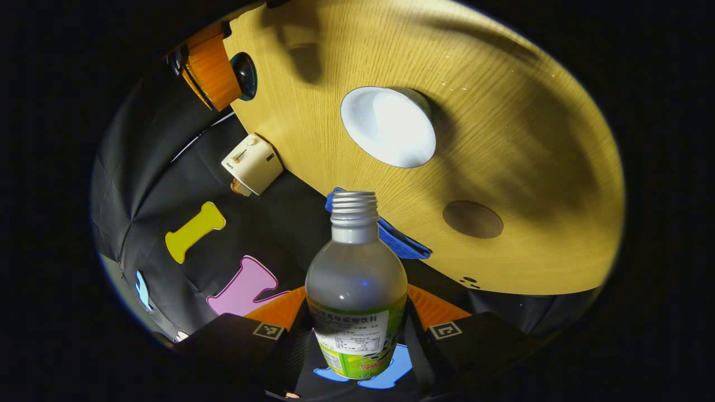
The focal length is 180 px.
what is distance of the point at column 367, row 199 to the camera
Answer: 9.8 cm.
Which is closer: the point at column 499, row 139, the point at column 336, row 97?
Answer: The point at column 499, row 139.
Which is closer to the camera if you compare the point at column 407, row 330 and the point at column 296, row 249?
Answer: The point at column 407, row 330.
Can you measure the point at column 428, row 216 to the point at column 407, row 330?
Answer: 24.7 cm.
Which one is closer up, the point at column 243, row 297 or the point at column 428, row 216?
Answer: The point at column 428, row 216.
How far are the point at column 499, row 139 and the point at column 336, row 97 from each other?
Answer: 17.9 cm.
